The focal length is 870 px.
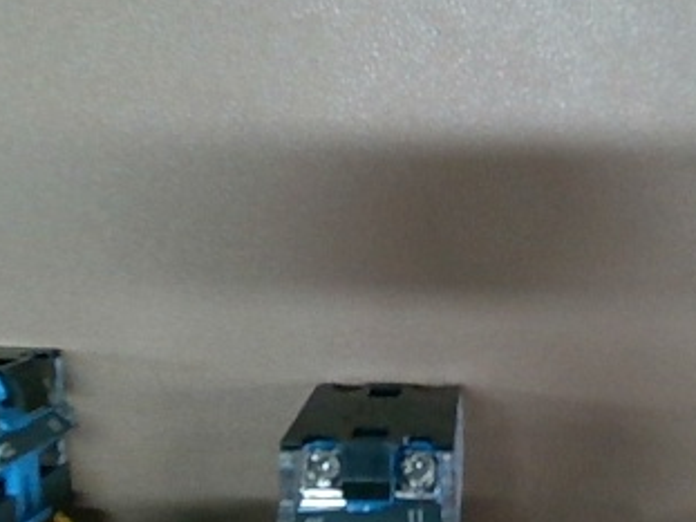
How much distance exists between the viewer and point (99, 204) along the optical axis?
179 mm

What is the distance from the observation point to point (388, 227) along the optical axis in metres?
0.169

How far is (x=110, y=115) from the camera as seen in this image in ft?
0.576

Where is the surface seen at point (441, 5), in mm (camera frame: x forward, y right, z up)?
(160, 18, 47)

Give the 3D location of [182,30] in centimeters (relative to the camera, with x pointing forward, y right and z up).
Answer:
(17.0, -3.0, 4.3)

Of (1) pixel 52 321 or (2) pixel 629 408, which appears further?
(1) pixel 52 321

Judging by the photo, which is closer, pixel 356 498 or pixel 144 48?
pixel 356 498

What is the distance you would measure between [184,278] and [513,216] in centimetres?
6.6

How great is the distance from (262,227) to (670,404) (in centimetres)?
8.7

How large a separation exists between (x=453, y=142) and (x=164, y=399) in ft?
0.258

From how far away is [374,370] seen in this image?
17.4cm

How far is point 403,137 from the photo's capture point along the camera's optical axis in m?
0.165

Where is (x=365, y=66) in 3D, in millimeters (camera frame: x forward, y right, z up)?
(164, 4, 36)

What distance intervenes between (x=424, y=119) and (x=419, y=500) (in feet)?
0.228

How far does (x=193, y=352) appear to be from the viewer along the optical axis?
0.181m

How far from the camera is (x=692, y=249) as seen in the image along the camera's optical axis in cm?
15.8

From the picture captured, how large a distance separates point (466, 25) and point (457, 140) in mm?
21

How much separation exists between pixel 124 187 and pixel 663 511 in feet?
0.411

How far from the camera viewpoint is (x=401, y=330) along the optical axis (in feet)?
0.563

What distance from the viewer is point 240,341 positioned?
0.178 meters

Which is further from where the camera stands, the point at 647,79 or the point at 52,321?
the point at 52,321

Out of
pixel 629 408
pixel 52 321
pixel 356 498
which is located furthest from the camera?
pixel 52 321

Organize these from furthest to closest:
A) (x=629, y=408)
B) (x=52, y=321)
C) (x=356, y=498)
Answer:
(x=52, y=321) > (x=629, y=408) > (x=356, y=498)
